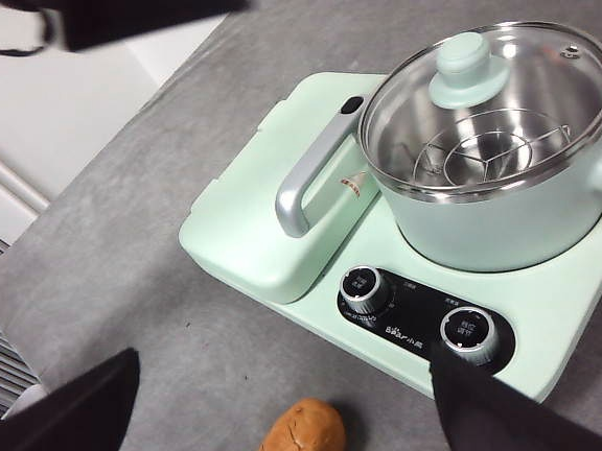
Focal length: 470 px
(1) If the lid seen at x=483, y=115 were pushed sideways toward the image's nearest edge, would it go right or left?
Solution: right
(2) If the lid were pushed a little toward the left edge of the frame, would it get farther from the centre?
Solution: no
